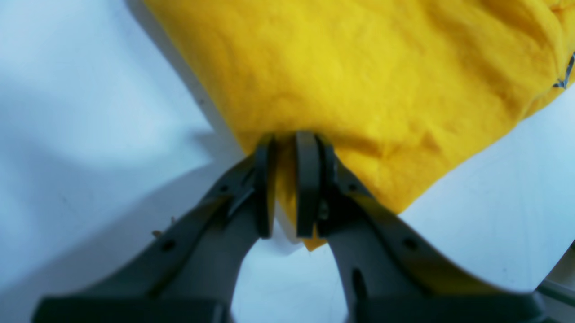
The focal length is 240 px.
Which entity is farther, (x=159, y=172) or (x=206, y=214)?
(x=159, y=172)

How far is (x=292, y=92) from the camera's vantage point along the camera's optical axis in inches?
4.71

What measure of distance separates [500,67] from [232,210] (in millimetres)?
182

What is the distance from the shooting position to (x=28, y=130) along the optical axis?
0.376 feet

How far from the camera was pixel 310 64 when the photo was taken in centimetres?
12.3

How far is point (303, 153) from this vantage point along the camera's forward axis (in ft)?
0.319

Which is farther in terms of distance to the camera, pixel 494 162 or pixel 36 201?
pixel 494 162

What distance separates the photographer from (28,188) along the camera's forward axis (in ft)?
0.379

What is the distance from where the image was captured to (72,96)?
0.117 metres

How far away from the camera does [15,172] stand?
0.376 feet

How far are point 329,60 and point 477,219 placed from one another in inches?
6.23

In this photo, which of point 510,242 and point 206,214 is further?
point 510,242

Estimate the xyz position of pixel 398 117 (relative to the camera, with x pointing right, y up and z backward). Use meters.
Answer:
(0.062, 0.027, -0.143)

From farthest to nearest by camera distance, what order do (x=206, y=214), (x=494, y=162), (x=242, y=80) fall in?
(x=494, y=162), (x=242, y=80), (x=206, y=214)

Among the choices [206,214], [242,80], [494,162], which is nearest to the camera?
[206,214]

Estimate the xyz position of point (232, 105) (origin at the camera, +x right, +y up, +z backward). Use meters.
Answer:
(-0.029, 0.028, -0.116)

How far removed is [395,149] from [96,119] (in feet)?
0.516

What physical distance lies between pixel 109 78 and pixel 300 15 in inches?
3.88

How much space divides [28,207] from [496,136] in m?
0.269

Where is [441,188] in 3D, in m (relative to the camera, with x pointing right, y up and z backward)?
(0.106, -0.017, -0.172)

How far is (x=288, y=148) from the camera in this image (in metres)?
0.119

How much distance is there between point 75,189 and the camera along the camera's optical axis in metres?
0.118

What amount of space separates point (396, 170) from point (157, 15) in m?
0.144
